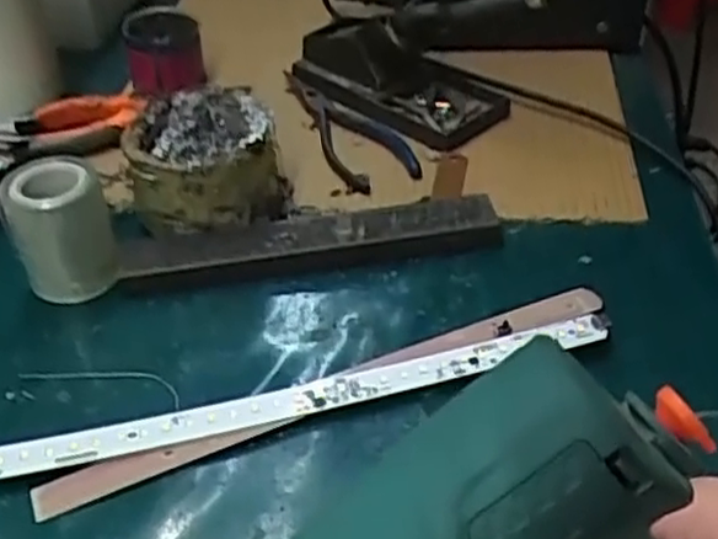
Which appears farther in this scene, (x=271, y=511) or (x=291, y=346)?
(x=291, y=346)

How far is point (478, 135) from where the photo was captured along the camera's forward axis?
1.884ft

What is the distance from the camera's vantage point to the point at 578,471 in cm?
15.7

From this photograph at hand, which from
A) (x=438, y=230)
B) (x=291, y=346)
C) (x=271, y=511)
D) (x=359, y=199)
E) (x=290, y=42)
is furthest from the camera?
(x=290, y=42)

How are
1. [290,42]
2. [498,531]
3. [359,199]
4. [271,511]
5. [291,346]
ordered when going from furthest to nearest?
[290,42] > [359,199] > [291,346] > [271,511] > [498,531]

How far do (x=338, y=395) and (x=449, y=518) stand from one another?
24.1 cm

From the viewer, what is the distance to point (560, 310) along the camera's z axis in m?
0.441

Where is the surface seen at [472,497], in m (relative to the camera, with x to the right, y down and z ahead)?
(0.021, 0.042, 0.160)

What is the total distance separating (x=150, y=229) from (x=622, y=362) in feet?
0.910

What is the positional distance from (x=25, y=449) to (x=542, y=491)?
0.289 metres

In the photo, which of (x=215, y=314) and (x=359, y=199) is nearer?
(x=215, y=314)

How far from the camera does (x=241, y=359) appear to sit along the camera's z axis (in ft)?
1.428

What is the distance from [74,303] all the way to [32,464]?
11.7 centimetres

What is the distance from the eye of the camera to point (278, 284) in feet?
1.590

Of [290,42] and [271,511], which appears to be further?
[290,42]

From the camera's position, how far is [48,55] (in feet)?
2.077

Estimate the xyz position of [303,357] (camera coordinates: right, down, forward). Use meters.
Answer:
(-0.028, 0.044, 0.434)

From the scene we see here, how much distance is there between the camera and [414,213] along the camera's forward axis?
1.623 ft

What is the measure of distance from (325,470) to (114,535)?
9.0 cm

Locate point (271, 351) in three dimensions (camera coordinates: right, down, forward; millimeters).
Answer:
(-44, 41, 440)

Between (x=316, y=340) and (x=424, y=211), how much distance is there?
0.103 m

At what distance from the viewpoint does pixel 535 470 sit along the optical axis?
15.8 cm

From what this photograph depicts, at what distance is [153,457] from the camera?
0.382 metres
